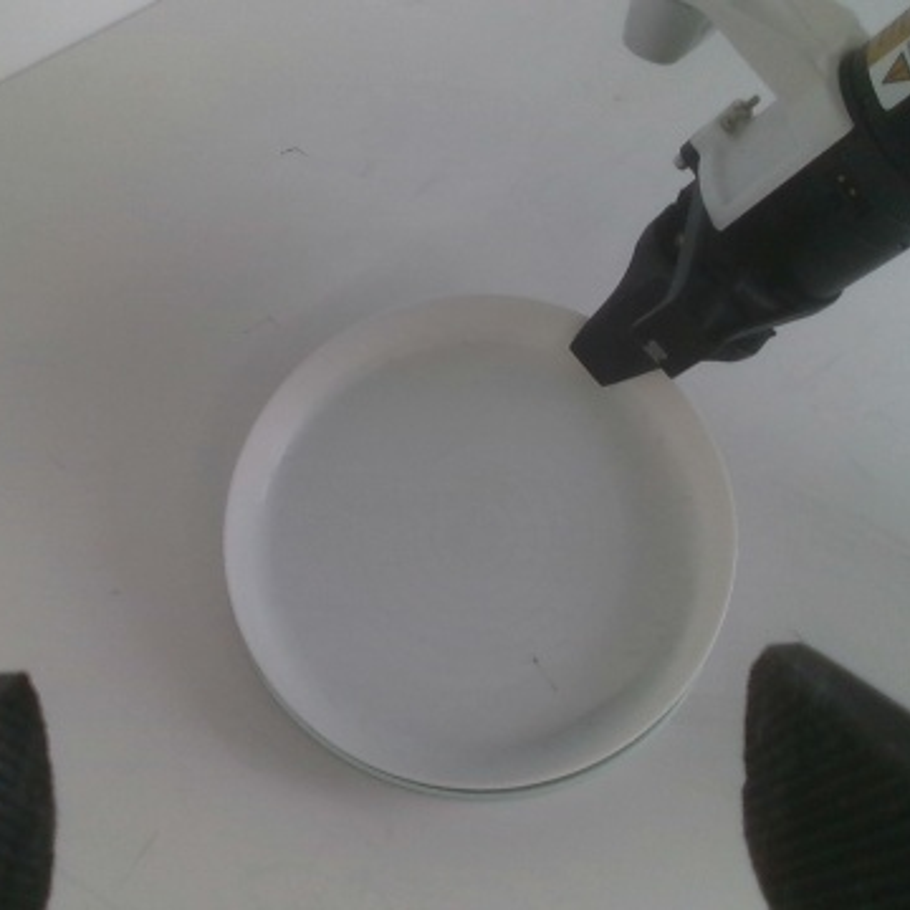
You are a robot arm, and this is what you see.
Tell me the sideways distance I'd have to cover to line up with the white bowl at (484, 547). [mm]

44 mm right

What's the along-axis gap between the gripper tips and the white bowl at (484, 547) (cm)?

roughly 32.6 cm

